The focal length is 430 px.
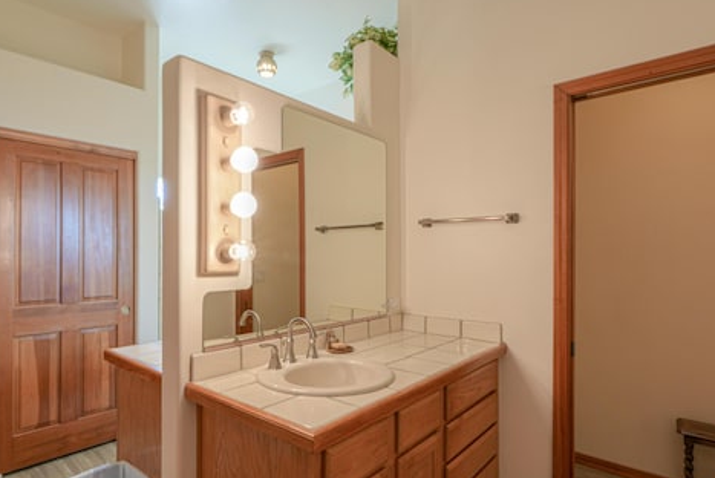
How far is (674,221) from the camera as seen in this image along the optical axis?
8.31 feet

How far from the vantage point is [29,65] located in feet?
8.41

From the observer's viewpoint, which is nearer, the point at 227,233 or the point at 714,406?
the point at 227,233

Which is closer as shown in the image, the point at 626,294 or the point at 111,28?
the point at 626,294

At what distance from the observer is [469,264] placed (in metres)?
2.22

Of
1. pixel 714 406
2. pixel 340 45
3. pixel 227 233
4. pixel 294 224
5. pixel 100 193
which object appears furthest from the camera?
pixel 340 45

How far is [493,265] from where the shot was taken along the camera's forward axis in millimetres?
2141

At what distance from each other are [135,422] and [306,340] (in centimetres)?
82

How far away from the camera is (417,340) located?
2.17 metres

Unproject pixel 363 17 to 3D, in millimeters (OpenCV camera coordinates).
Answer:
(30, -1542, 3070)

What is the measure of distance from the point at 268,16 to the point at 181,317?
2.44 m

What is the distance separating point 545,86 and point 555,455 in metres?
1.67

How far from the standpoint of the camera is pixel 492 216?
214 centimetres

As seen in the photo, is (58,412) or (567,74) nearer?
(567,74)

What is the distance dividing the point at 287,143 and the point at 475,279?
1143 millimetres

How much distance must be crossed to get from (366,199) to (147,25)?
2.28 metres

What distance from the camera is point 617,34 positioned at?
74.3 inches

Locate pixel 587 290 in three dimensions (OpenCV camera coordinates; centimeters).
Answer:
(142, 33, 278)

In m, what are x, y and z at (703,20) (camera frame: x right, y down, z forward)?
(1.26, -0.80, 1.71)

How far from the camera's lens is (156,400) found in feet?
5.30

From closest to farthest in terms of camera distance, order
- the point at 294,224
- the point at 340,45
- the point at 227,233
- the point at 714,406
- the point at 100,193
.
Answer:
the point at 227,233 → the point at 294,224 → the point at 714,406 → the point at 100,193 → the point at 340,45

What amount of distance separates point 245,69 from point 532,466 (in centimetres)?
362

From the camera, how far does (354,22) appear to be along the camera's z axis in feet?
10.2
